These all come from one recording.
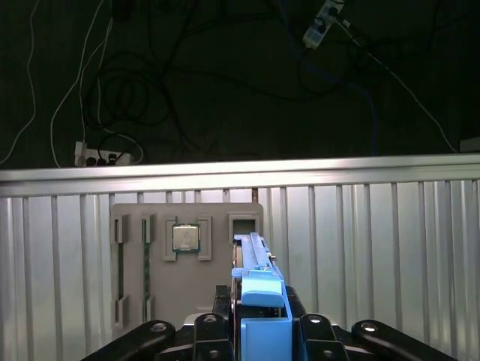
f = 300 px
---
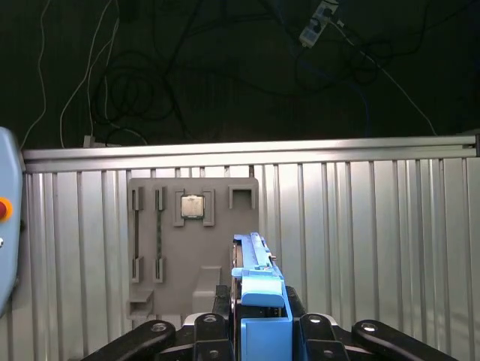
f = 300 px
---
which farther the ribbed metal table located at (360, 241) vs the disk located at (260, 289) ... the ribbed metal table
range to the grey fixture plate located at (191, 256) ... 0.47 metres
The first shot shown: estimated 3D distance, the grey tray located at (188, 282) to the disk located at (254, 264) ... 0.27 metres
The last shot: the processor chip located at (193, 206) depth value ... 0.46 metres
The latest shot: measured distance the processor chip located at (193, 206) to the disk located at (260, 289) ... 0.34 metres
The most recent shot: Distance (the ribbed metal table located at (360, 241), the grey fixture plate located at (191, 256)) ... 0.28 metres
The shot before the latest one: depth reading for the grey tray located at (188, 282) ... 0.40 metres
